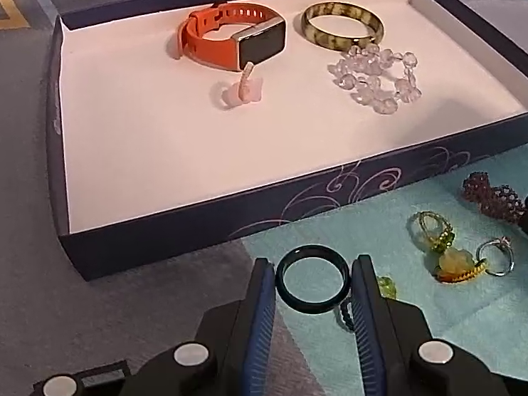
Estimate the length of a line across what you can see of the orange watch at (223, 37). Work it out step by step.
True size: about 7.0 cm
Edge pixels: (177, 37), (285, 37)
Apparent size = 285 - 177 = 108 px
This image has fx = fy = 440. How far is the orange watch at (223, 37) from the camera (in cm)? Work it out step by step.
Depth = focal length * true size / apparent size = 440 * 7.0 / 108 = 28.5 cm
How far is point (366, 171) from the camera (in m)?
0.189
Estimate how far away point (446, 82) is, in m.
0.288
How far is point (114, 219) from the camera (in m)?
0.181
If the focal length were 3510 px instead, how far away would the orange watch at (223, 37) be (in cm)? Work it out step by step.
Depth = focal length * true size / apparent size = 3510 * 7.0 / 108 = 227.5 cm
